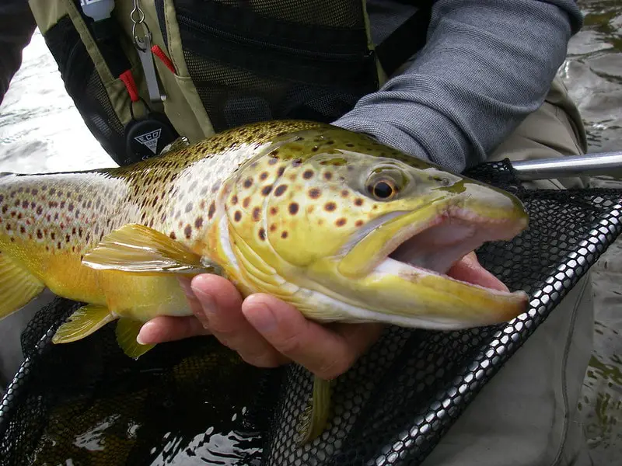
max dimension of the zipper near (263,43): 14cm
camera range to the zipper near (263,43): 58cm
